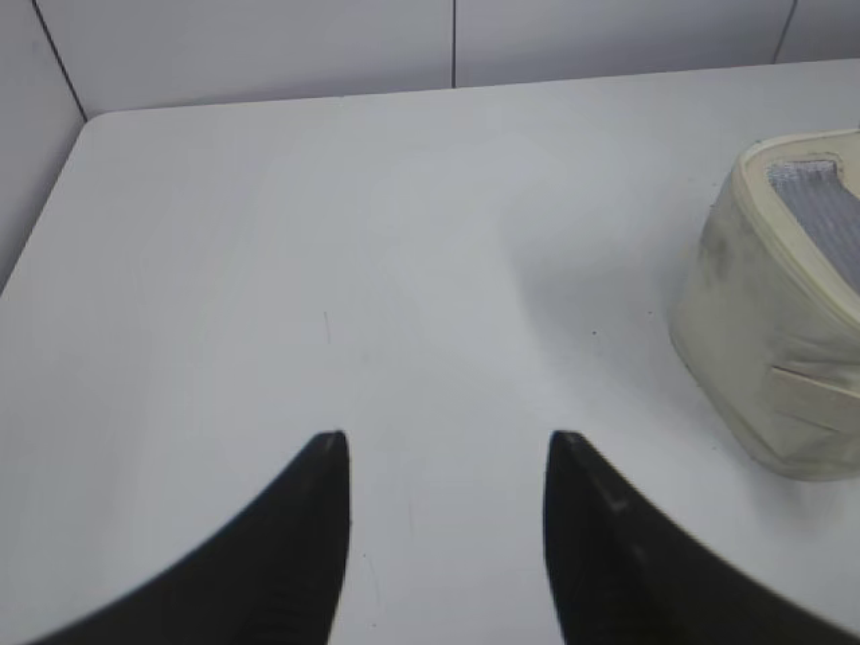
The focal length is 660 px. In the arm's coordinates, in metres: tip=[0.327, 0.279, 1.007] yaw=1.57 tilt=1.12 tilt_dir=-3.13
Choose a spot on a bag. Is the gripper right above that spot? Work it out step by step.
Bag: pixel (767, 309)
Going straight down, the gripper lands: below the picture
Error right in the picture ≈ 0.170 m
Error up in the picture ≈ 0.180 m
Picture right, in the arm's axes = (cos(yaw), sin(yaw)) = (cos(1.57), sin(1.57)) = (0.001, 1.000)
Picture up, in the arm's axes = (-sin(yaw), cos(yaw)) = (-1.000, 0.001)
Move = error right × picture right + error up × picture up = 0.170 × (0.001, 1.000) + 0.180 × (-1.000, 0.001) = (-0.180, 0.170) m
Target = tip + move = (0.327, 0.279) + (-0.180, 0.170) = (0.147, 0.449) m
Distance to move = √((-0.180)² + 0.170²) = 0.248 m
Lined up (within 0.02 m)? 0.248 ≥ 0.02, so no
